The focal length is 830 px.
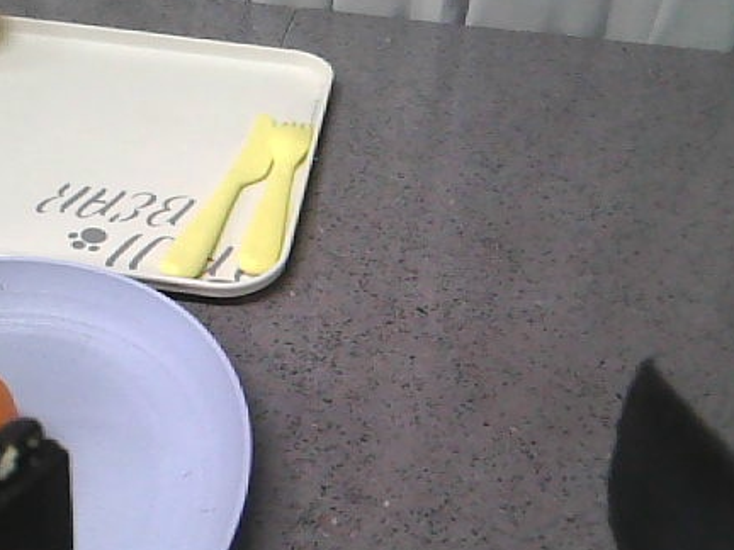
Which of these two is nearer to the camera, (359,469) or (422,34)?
(359,469)

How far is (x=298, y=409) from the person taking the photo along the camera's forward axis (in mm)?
370

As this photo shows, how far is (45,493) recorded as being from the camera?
107 millimetres

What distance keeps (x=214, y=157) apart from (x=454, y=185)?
0.148 m

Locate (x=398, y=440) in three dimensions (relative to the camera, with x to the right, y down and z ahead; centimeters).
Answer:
(1.3, 7.1, 36.2)

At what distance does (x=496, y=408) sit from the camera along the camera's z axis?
38.2 cm

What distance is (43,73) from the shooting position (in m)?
0.568

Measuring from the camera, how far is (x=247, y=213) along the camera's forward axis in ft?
1.527

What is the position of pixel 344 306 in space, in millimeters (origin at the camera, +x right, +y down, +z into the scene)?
(-12, 16, 422)

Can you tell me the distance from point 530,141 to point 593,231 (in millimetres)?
97

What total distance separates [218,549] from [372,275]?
0.190 metres

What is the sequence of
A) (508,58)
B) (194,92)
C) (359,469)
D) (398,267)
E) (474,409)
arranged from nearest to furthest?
(359,469), (474,409), (398,267), (194,92), (508,58)

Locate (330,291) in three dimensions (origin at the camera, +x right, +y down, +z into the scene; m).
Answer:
(-0.019, 0.008, 0.430)

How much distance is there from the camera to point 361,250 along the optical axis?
457mm

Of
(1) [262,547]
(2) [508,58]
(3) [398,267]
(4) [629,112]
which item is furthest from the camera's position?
(2) [508,58]

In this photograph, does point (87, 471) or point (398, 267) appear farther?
point (398, 267)

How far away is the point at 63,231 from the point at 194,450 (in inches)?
6.79

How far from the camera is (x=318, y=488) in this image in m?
0.341

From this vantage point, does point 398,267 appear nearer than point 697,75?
Yes

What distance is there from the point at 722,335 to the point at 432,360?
0.493 feet

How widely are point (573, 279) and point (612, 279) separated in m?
0.021

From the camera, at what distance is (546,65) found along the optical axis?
25.52 inches

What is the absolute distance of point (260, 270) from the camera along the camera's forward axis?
423 millimetres
